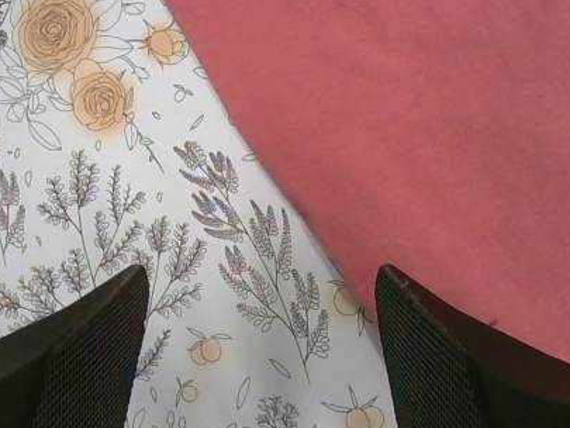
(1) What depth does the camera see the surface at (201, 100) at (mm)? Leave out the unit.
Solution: 237
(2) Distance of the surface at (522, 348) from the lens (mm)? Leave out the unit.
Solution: 92
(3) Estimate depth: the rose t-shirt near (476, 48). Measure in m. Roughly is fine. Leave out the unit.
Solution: 0.22
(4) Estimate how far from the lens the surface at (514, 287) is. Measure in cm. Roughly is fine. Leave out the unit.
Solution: 21
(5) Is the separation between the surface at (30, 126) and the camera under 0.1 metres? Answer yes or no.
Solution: No.
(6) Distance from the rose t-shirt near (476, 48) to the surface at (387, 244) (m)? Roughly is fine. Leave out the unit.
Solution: 0.09
